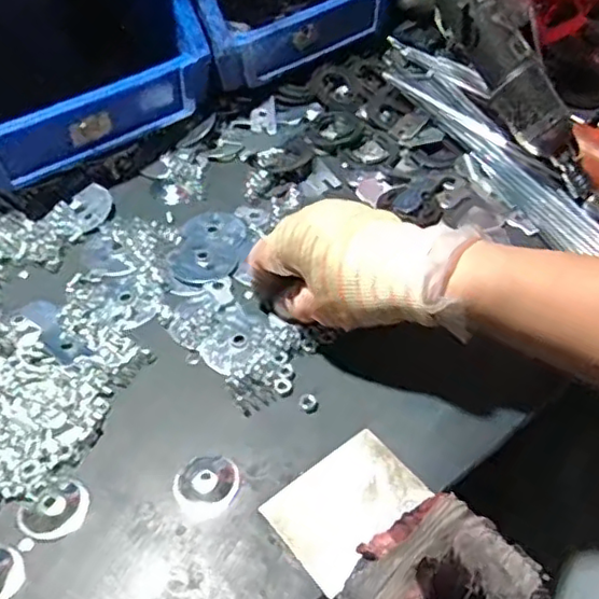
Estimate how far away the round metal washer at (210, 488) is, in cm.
35.9
